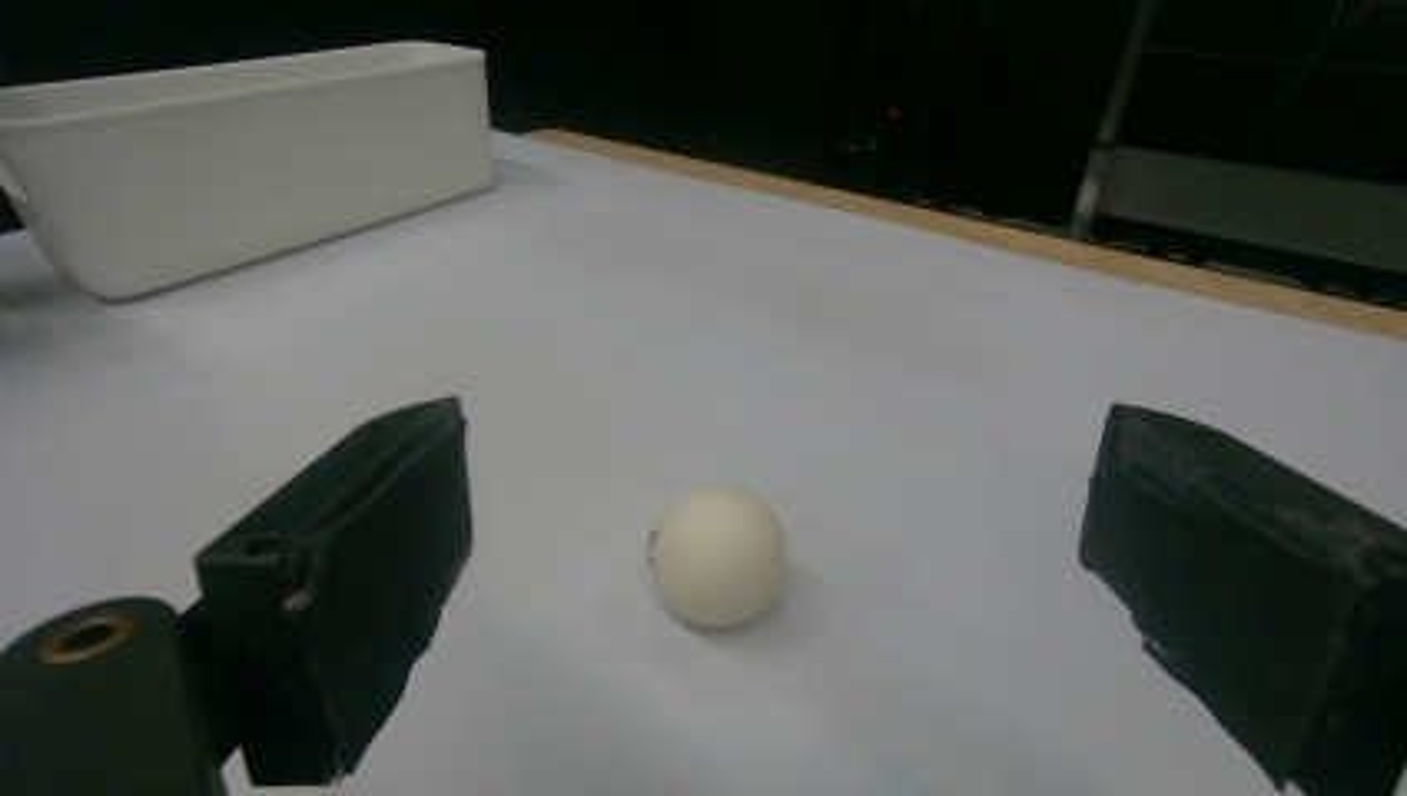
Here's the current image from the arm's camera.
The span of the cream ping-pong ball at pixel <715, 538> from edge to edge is 37 mm.
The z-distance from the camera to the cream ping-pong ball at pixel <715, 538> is 195 mm.
